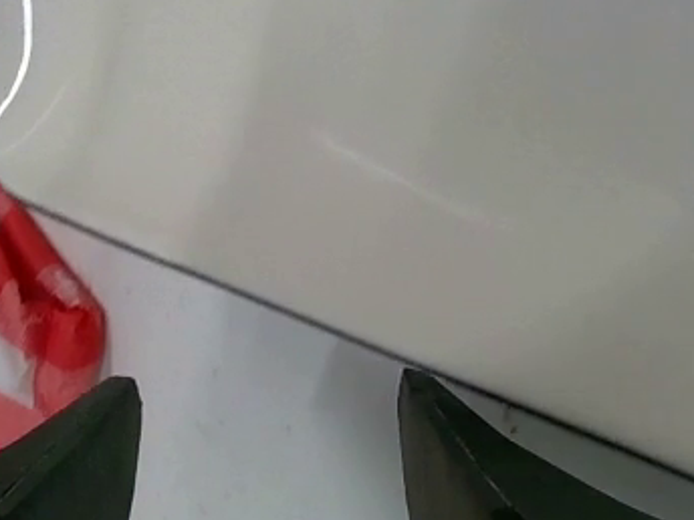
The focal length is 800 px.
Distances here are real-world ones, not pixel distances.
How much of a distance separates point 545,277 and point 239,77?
0.083 metres

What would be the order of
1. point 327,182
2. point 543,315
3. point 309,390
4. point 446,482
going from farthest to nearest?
point 309,390
point 327,182
point 543,315
point 446,482

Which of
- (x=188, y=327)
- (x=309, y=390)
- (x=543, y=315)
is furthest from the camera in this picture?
(x=188, y=327)

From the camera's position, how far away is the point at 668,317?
0.405ft

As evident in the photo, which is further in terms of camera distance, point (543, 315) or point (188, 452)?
point (188, 452)

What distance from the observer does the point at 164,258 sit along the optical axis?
219 mm

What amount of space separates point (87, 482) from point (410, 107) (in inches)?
3.36

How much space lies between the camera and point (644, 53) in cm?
11.6

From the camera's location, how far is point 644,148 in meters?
0.120

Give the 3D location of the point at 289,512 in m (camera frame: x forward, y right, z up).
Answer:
(0.207, -0.015, -0.067)

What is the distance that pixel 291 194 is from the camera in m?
0.176

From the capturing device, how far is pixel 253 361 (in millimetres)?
202

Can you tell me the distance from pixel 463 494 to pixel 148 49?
0.149 m

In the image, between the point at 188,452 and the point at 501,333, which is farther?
the point at 188,452

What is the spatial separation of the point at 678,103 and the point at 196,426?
0.162 meters

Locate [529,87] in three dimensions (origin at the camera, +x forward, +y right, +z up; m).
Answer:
(0.130, 0.029, 0.027)

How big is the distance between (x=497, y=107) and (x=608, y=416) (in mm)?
55

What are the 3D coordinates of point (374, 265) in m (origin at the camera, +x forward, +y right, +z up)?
(0.163, 0.005, -0.001)

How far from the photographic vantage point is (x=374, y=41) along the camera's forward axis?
14.9 centimetres

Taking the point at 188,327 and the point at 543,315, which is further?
the point at 188,327

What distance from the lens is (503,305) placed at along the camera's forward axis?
14.4 cm

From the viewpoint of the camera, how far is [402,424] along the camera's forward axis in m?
0.142
